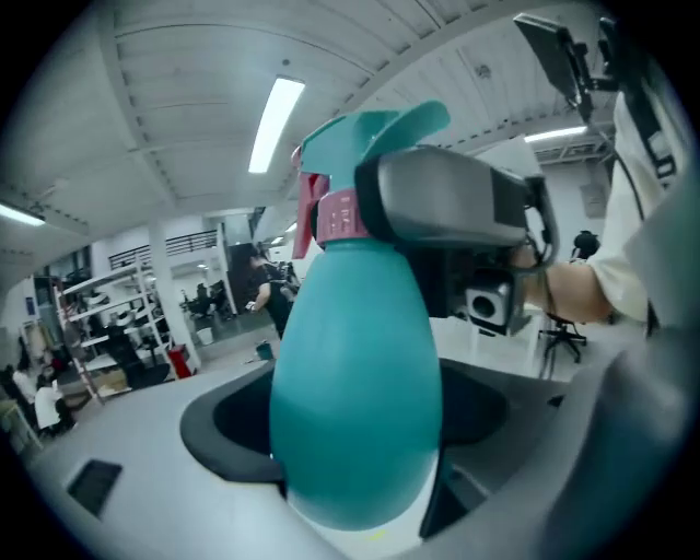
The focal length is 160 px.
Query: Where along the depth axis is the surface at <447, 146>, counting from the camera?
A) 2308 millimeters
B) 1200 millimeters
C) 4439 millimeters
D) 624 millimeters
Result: A)
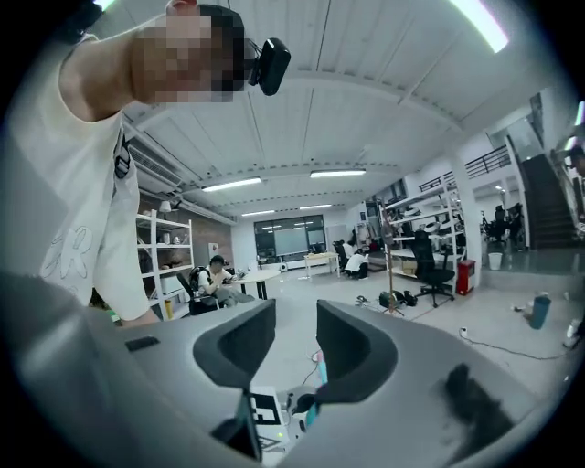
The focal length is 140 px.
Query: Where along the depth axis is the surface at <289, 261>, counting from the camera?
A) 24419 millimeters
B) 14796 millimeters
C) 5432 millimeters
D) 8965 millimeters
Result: C)
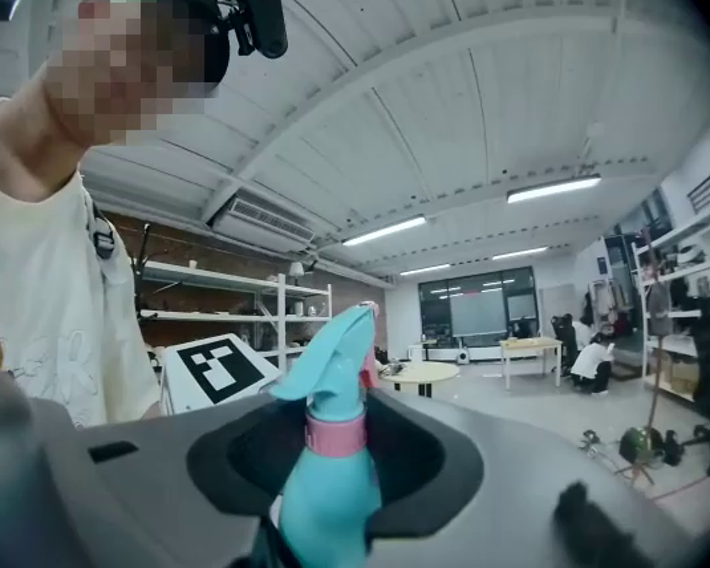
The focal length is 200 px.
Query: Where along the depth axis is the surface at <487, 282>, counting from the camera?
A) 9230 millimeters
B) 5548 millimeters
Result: B)
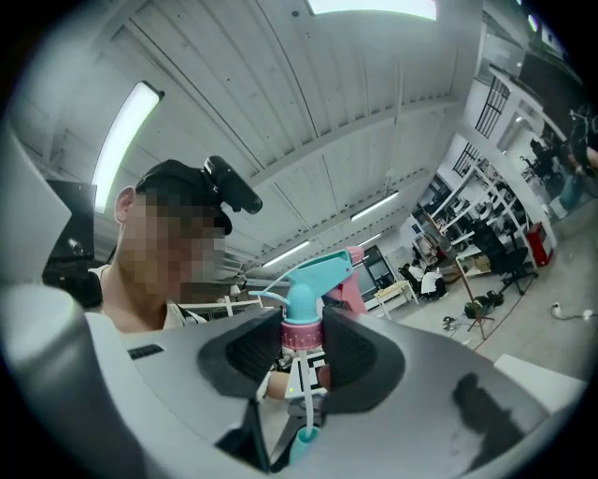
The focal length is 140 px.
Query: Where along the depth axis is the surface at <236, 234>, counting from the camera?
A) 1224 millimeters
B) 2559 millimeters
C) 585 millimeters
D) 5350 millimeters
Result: B)
